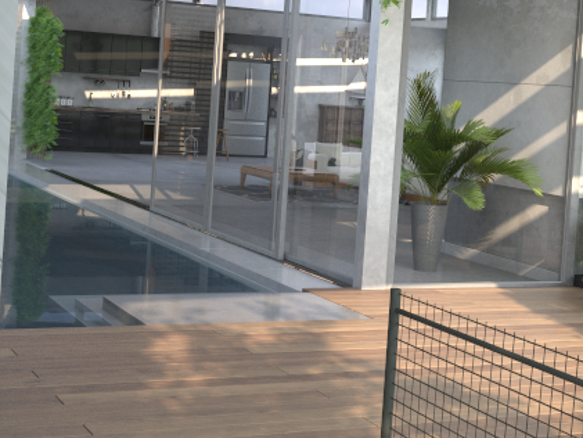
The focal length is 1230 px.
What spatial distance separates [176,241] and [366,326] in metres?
4.28

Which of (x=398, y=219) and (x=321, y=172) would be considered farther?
(x=321, y=172)

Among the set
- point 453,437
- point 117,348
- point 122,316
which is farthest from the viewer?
point 122,316

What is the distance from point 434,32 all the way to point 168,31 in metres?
5.00

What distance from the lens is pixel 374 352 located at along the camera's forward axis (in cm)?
732

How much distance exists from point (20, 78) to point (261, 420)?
52.5 ft

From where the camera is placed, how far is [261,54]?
11.4 m

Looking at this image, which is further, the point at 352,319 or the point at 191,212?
the point at 191,212

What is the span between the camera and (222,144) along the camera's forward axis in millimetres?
12263

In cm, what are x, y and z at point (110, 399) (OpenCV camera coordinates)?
(-86, 85, 594)

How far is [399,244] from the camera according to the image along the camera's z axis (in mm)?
9688

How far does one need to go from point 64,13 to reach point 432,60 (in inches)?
599

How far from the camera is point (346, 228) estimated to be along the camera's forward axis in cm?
997

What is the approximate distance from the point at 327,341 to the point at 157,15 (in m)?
17.4

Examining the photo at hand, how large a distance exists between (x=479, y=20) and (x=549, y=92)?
2.98ft

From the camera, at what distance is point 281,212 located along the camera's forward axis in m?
10.9

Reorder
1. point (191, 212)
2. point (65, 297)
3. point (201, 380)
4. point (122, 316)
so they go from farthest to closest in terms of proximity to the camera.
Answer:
point (191, 212), point (65, 297), point (122, 316), point (201, 380)

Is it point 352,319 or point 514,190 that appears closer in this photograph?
point 352,319

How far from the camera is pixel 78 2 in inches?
929

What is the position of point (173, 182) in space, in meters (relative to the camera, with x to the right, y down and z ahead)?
(-1.29, -0.41, 13.56)

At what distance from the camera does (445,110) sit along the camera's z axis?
9.71m

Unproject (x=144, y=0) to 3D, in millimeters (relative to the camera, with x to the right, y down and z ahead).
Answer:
(-2907, -4314, 24149)

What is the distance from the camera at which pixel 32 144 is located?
2037cm
